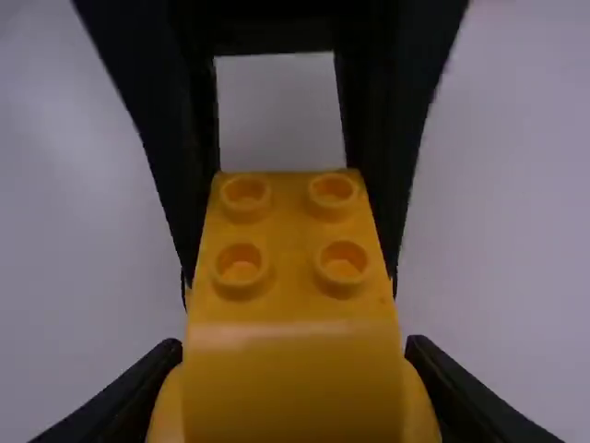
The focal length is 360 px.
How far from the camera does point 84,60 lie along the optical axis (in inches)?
9.75

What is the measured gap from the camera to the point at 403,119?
70 mm

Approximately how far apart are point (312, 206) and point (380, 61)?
0.03 meters

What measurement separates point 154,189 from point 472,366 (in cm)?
13.9

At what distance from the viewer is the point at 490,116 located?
0.657ft

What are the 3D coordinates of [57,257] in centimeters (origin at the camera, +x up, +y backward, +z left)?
(-1.2, -13.4, 8.9)

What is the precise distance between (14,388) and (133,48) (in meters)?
0.10

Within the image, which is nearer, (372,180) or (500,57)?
(372,180)

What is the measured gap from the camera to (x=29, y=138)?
185 millimetres

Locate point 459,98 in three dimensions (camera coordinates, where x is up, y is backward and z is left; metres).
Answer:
(0.076, -0.214, -0.097)

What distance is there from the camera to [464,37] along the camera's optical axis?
27.8cm

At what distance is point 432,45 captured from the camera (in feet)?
0.21

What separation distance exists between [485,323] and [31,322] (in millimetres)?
148

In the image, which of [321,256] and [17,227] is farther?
[17,227]

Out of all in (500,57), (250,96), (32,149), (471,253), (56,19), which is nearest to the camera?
(471,253)

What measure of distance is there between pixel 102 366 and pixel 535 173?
0.19 metres

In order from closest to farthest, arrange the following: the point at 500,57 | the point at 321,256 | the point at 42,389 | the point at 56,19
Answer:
the point at 321,256, the point at 42,389, the point at 500,57, the point at 56,19

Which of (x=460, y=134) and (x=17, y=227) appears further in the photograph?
(x=460, y=134)

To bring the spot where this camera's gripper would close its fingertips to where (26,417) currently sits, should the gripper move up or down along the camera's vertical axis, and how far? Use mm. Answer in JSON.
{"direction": "down", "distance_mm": 17}

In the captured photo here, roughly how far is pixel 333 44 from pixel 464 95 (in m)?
0.14

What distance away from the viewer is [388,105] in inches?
2.72

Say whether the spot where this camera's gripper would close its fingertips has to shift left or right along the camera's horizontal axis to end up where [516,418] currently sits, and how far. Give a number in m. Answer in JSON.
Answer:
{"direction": "right", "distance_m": 0.034}

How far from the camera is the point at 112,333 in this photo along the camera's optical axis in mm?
114

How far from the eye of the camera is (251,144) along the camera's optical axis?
0.600 ft

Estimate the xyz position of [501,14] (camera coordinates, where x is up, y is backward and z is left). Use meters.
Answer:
(0.185, -0.313, -0.180)

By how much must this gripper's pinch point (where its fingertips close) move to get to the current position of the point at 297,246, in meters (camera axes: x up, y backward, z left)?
(0.031, 0.031, 0.000)

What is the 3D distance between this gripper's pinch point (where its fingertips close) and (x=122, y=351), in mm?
56
